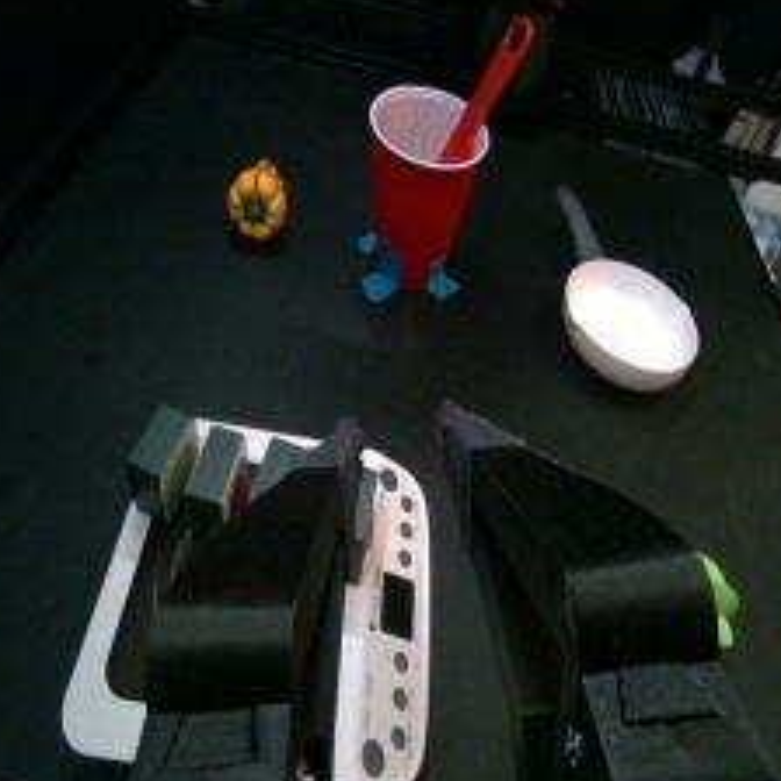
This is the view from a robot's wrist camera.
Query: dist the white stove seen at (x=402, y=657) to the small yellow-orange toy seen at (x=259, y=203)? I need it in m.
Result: The distance is about 0.325 meters.
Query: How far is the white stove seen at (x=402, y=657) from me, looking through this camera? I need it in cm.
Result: Depth: 30.0 centimeters.
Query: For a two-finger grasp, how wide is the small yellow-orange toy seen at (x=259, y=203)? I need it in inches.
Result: roughly 2.1 inches
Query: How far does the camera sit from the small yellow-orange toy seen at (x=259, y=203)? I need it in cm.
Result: 49.6 centimeters.
